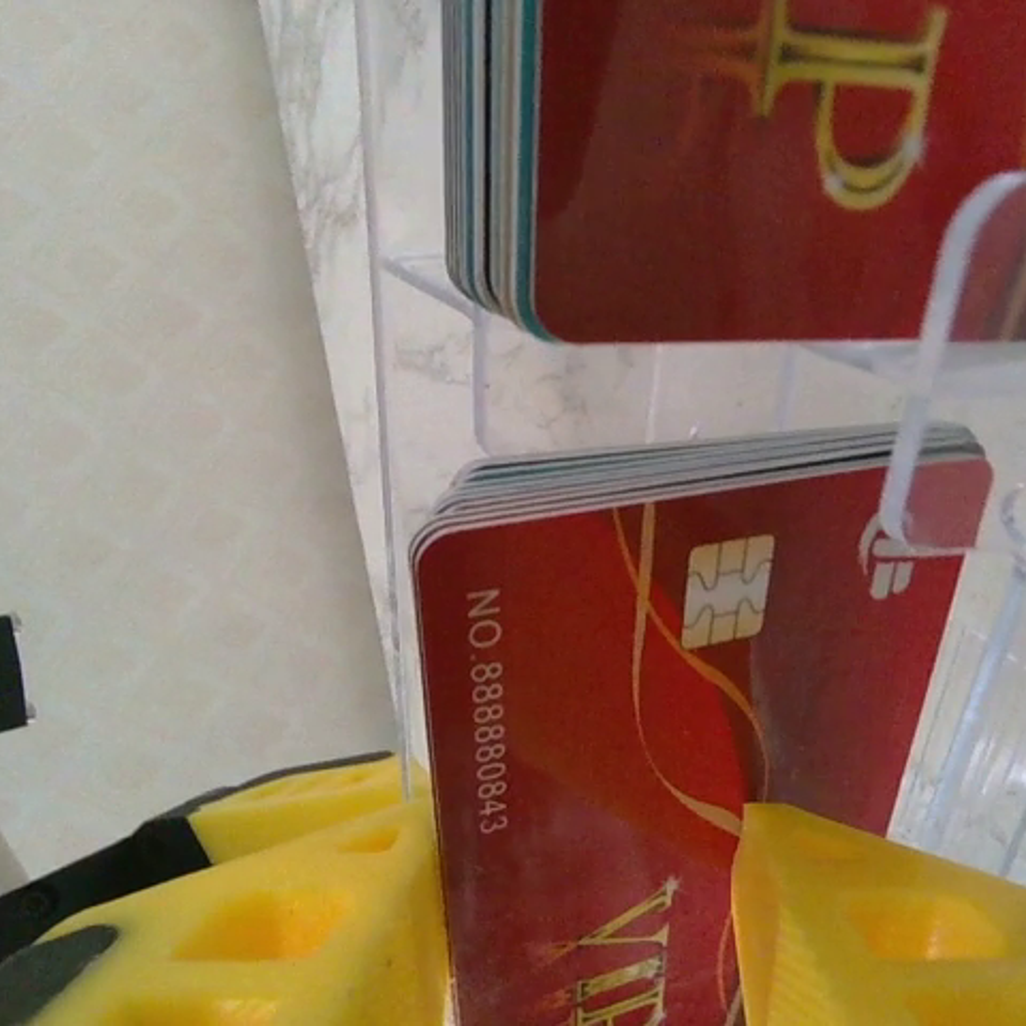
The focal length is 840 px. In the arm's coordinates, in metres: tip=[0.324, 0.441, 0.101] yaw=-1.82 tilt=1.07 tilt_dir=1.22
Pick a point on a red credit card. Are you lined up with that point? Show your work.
Red credit card: pixel (648, 667)
Where the gripper would land if it went straight down: (599, 844)
Error right in the picture ~ 0.009 m
Error up in the picture ~ 0.026 m
Picture right, in the arm's axes = (cos(yaw), sin(yaw)) = (cos(-1.82), sin(-1.82)) = (-0.247, -0.969)
Picture up, in the arm's axes = (-sin(yaw), cos(yaw)) = (0.969, -0.247)
Move = error right * picture right + error up * picture up = 0.009 * (-0.247, -0.969) + 0.026 * (0.969, -0.247) = (0.023, -0.015) m
Goal = tip + move = (0.324, 0.441) + (0.023, -0.015) = (0.347, 0.426) m
Distance to move = sqrt(0.023**2 + (-0.015)**2) = 0.027 m
Lined up (within 0.02 m)? 0.027 >= 0.02, so no
